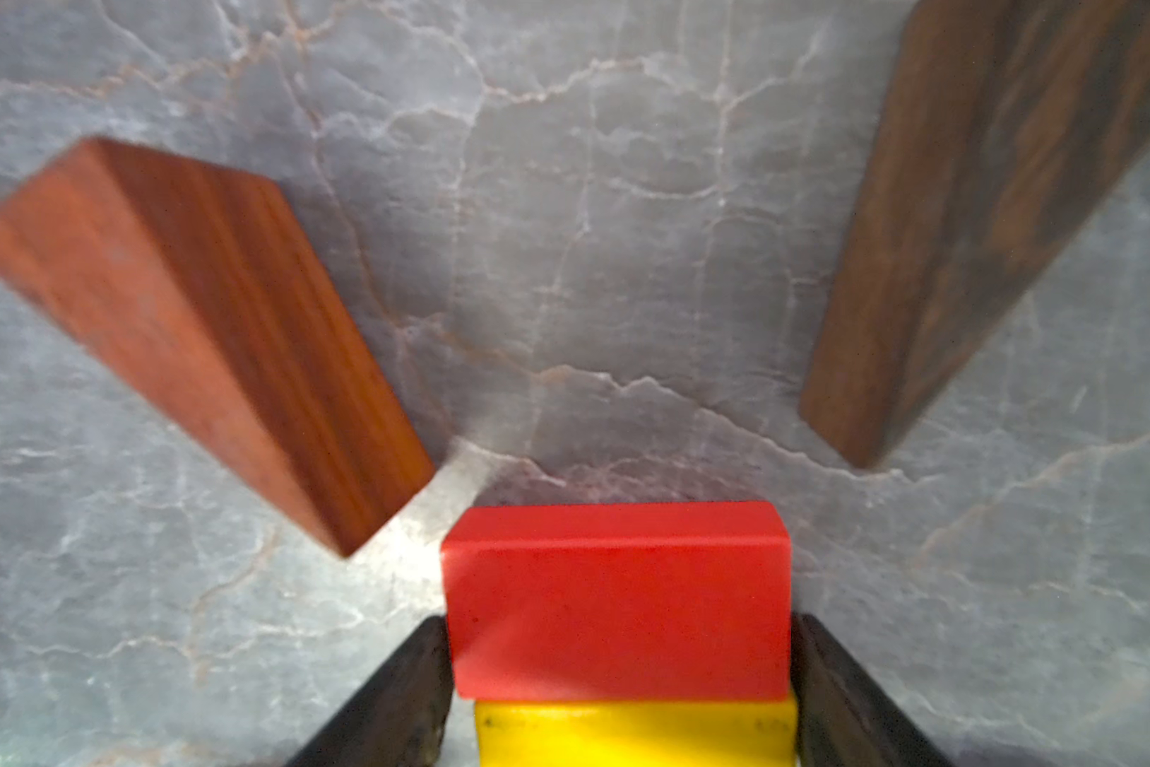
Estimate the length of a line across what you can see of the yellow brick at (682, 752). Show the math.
True size ≈ 5.6 cm
Opposite edges: (479, 752), (795, 752)
Size in the image = 795 - 479 = 316 px
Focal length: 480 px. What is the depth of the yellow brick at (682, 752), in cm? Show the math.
Distance = focal length * true size / size in the image = 480 * 5.6 / 316 = 8.5 cm
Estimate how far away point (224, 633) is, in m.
0.103
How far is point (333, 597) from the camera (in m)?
0.100
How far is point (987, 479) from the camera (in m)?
0.087
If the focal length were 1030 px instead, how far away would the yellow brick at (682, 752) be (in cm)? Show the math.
Distance = focal length * true size / size in the image = 1030 * 5.6 / 316 = 18.3 cm
